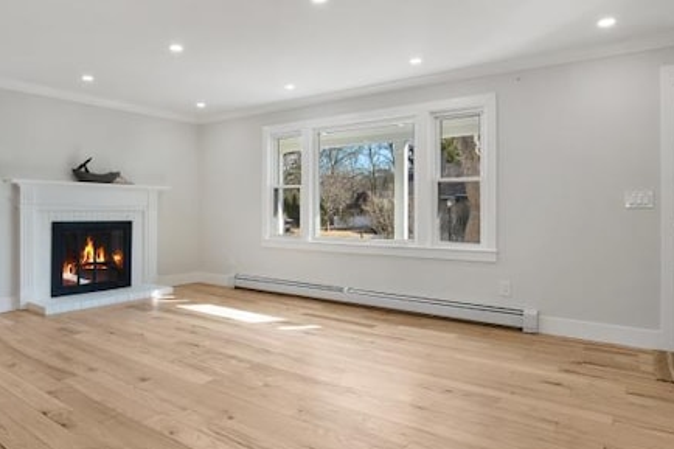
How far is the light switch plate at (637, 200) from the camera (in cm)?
367.2
